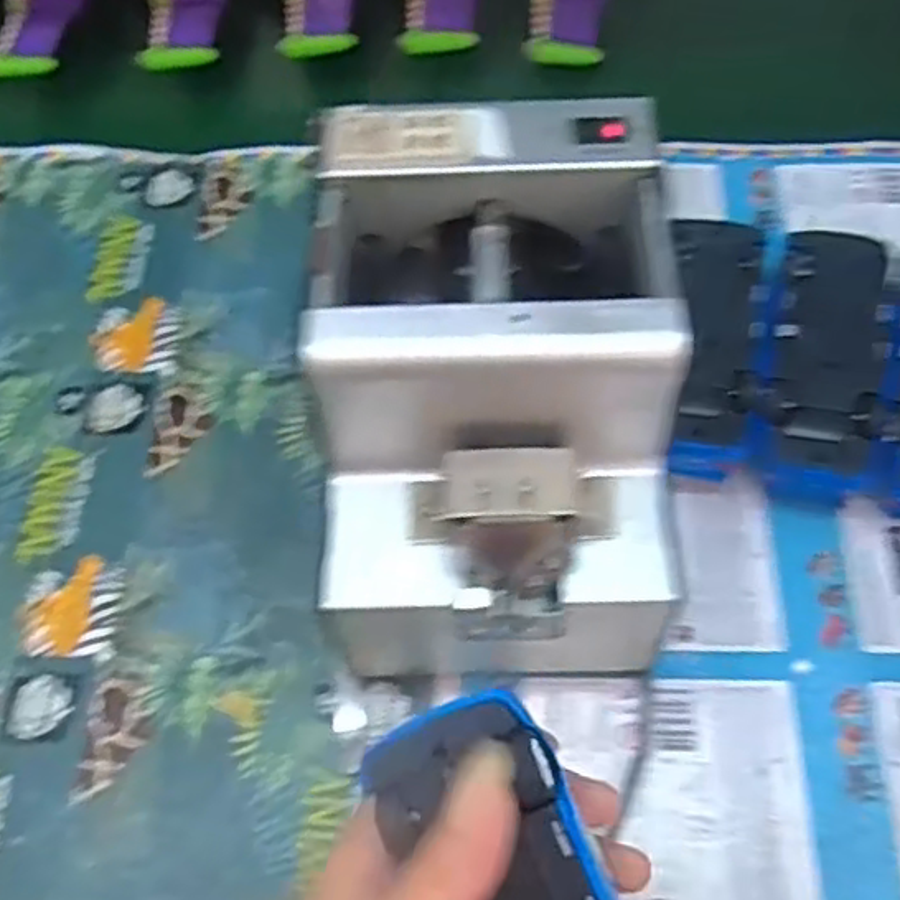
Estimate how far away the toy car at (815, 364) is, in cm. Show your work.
Endpoints: (836, 231), (810, 500)
Real size ≈ 12.4 cm
Size in the image = √((836 - 810)² + (500 - 231)²) = 270 px
Focal length ≈ 980 px
Distance = focal length · real size / size in the image = 980 · 12.4 / 270 = 45.0 cm
